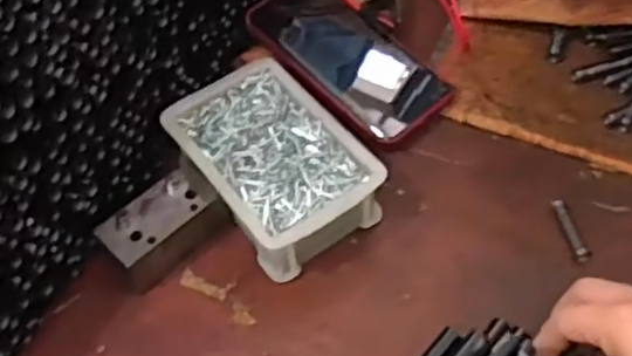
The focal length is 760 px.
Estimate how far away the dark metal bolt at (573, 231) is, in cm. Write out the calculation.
Opposite edges: (553, 200), (585, 262)
Real span ≈ 4.7 cm
Span in pixels = √((585 - 553)² + (262 - 200)²) = 70 px
Distance from the camera = focal length × real span / span in pixels = 760 × 4.7 / 70 = 51.0 cm
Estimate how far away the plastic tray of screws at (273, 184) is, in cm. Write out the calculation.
Opposite edges: (224, 77), (340, 241)
Real span ≈ 14.1 cm
Span in pixels = √((340 - 224)² + (241 - 77)²) = 201 px
Distance from the camera = focal length × real span / span in pixels = 760 × 14.1 / 201 = 53.3 cm
